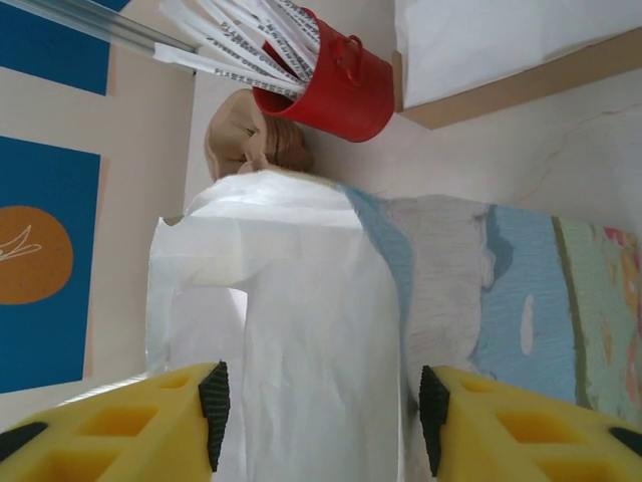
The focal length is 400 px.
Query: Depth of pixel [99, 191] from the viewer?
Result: 72.0 cm, roughly.
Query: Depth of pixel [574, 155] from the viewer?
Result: 28.6 cm, roughly.
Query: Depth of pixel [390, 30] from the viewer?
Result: 41.6 cm, roughly.
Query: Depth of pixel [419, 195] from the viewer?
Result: 37.7 cm, roughly.
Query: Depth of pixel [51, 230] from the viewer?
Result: 67.0 cm, roughly.
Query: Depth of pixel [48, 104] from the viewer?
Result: 65.7 cm, roughly.
